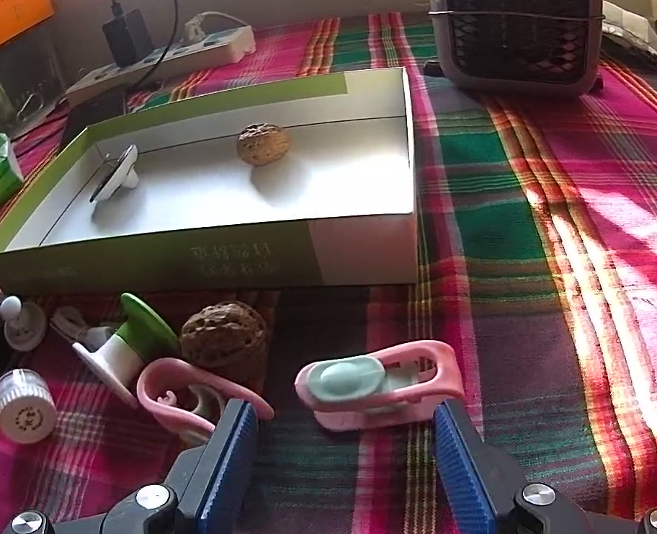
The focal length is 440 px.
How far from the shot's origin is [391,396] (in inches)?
4.82

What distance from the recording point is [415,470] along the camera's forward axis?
12.1 cm

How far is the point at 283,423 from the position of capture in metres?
0.14

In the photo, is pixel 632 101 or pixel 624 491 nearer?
pixel 624 491

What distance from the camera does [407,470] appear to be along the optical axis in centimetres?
12.1

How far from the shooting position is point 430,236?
0.620ft

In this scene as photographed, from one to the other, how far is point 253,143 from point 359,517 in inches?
7.62

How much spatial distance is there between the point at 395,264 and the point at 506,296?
45 mm

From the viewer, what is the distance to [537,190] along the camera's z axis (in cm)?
19.7

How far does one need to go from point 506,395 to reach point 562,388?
0.02 metres

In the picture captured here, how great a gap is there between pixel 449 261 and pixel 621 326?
0.07m

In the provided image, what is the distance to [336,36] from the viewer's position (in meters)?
0.45

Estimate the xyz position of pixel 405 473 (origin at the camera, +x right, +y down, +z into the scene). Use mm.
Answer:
(23, 61, 120)

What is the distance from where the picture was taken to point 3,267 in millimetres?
199

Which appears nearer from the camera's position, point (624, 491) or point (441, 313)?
point (624, 491)

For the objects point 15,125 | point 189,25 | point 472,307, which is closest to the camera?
point 472,307

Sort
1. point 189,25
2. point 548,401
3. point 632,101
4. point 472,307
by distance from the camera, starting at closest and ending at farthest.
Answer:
point 548,401 < point 472,307 < point 632,101 < point 189,25

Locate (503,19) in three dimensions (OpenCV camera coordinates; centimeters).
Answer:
(11.0, -16.1, 23.8)

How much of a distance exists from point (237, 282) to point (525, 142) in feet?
0.58

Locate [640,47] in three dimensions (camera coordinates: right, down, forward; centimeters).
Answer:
(29.1, -21.5, 30.5)

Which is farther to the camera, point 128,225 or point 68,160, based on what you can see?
point 68,160

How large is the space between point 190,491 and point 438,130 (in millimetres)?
241

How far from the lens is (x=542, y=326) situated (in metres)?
0.15
